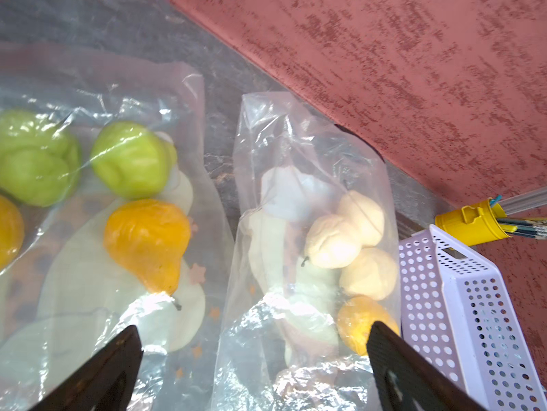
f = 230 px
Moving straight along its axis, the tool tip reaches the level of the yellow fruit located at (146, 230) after 11 cm.
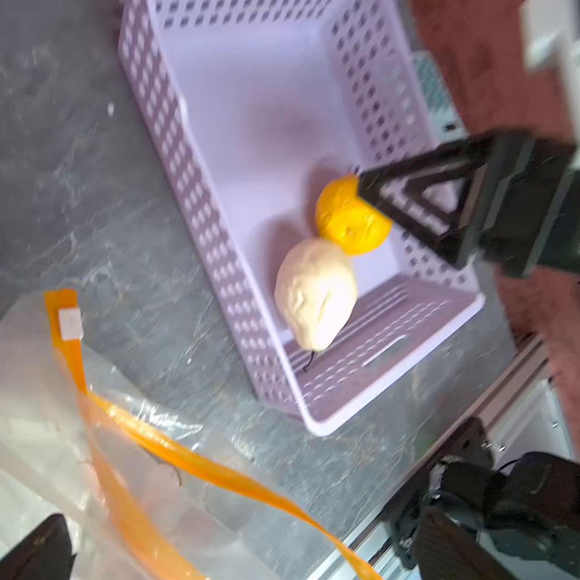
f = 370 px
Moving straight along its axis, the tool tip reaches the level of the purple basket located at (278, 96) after 37 cm.
